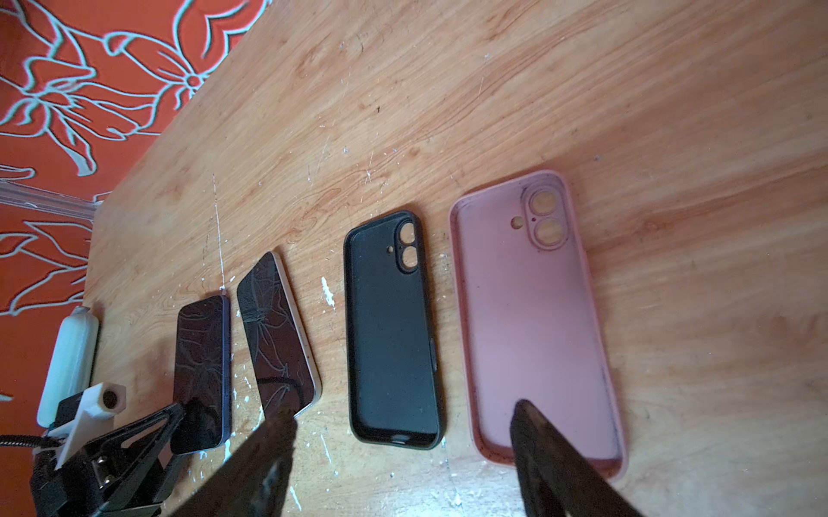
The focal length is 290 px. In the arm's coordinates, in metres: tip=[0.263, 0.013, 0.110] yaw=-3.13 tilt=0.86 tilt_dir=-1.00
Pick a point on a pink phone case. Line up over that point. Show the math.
Pink phone case: pixel (533, 347)
Going straight down, the gripper lands at: (490, 377)
Error right in the image ≈ 0.025 m
Error up in the image ≈ 0.017 m
Image right, in the arm's axes = (cos(yaw), sin(yaw)) = (cos(-3.13), sin(-3.13)) = (-1.000, -0.012)
Image up, in the arm's axes = (-sin(yaw), cos(yaw)) = (0.012, -1.000)
Move = error right × image right + error up × image up = 0.025 × (-1.000, -0.012) + 0.017 × (0.012, -1.000) = (-0.025, -0.017) m
Target = tip + move = (0.263, 0.013) + (-0.025, -0.017) = (0.238, -0.004) m
Distance to move = √((-0.025)² + (-0.017)²) = 0.030 m
Lined up already (within 0.02 m)? 0.030 ≥ 0.02, so no
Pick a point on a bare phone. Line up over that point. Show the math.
Bare phone: pixel (289, 383)
Going straight down, the gripper lands at: (490, 377)
Error right in the image ≈ -0.174 m
Error up in the image ≈ -0.018 m
Image right, in the arm's axes = (cos(yaw), sin(yaw)) = (cos(-3.13), sin(-3.13)) = (-1.000, -0.012)
Image up, in the arm's axes = (-sin(yaw), cos(yaw)) = (0.012, -1.000)
Move = error right × image right + error up × image up = -0.174 × (-1.000, -0.012) + (-0.018) × (0.012, -1.000) = (0.174, 0.020) m
Target = tip + move = (0.263, 0.013) + (0.174, 0.020) = (0.437, 0.033) m
Distance to move = √(0.174² + 0.020²) = 0.175 m
Lined up already (within 0.02 m)? 0.175 ≥ 0.02, so no
